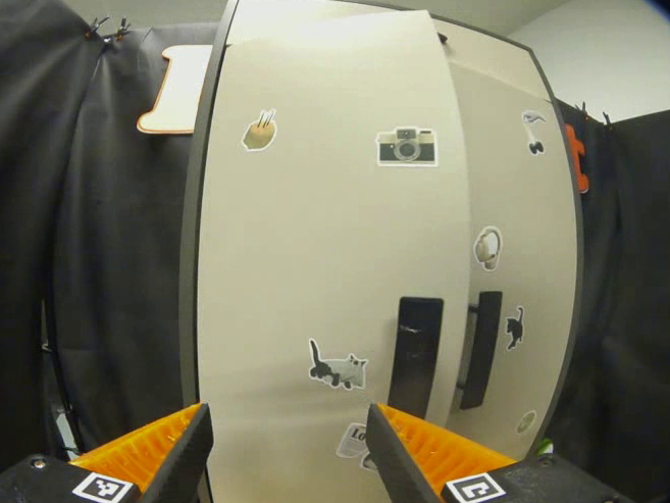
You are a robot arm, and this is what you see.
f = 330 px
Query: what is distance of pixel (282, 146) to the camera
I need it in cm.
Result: About 28.8cm.
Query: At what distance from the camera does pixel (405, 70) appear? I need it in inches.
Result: About 10.3in.
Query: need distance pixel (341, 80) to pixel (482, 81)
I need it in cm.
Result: About 20.7cm.
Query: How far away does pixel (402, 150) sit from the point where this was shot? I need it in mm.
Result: About 260mm.
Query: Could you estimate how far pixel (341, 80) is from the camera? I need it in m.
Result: About 0.278m.
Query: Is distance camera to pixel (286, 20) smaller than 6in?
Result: No.
